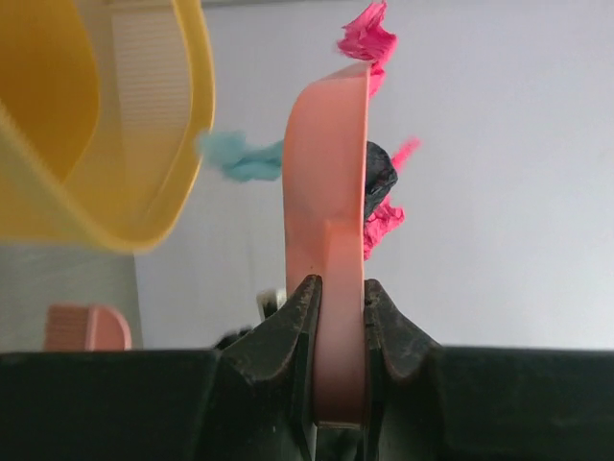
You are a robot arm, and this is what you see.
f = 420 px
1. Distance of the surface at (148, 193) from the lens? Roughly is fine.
314 mm
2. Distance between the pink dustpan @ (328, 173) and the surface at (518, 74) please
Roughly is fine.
728 mm
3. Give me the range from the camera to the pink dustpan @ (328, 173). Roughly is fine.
158 mm
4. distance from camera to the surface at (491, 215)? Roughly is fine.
753 mm
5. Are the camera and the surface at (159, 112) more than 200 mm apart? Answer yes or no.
yes
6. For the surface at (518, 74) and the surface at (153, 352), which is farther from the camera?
the surface at (518, 74)
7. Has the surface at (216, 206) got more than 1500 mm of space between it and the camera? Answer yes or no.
no
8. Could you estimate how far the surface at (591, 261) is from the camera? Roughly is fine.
741 mm
